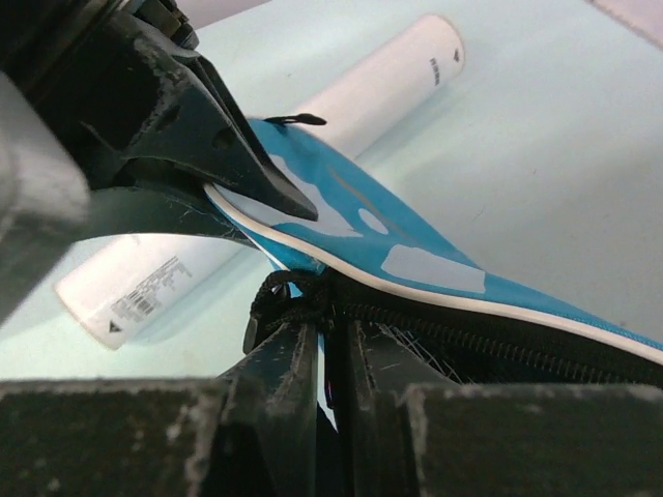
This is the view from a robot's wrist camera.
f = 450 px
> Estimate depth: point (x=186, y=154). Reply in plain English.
11.9 cm or so.
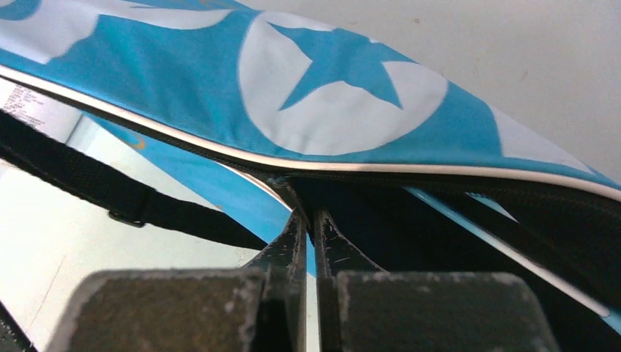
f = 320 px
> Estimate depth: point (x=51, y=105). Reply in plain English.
27.3 cm or so.
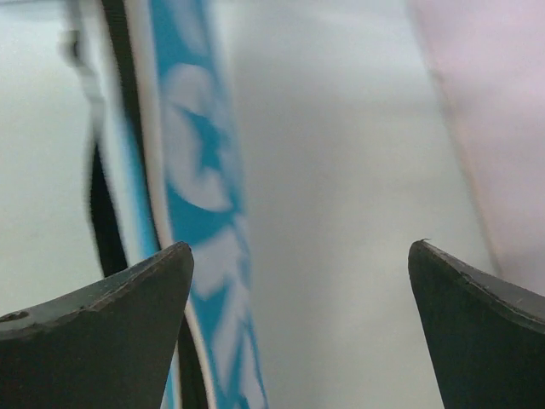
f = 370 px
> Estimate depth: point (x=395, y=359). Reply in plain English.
42.8 cm or so.
